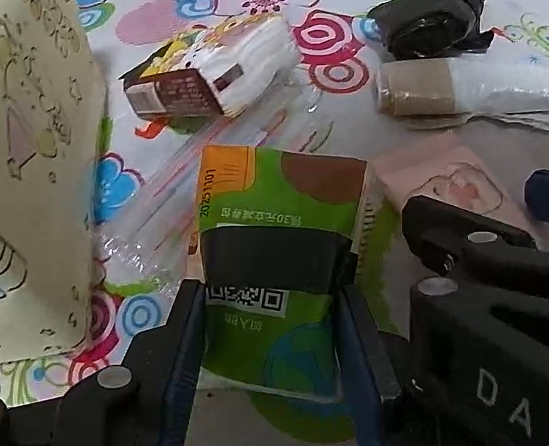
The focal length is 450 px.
Is point (457, 195) nearer the camera than the green tissue pack at (279, 252), or is it the reverse? The green tissue pack at (279, 252).
Is point (526, 214) nearer the camera than point (532, 268), or is it the reverse? Point (532, 268).
Is point (350, 304) nearer the camera than point (547, 281), or is it the reverse? Point (547, 281).
Is point (176, 138) nearer the camera than point (474, 206), or is it the reverse? Point (474, 206).
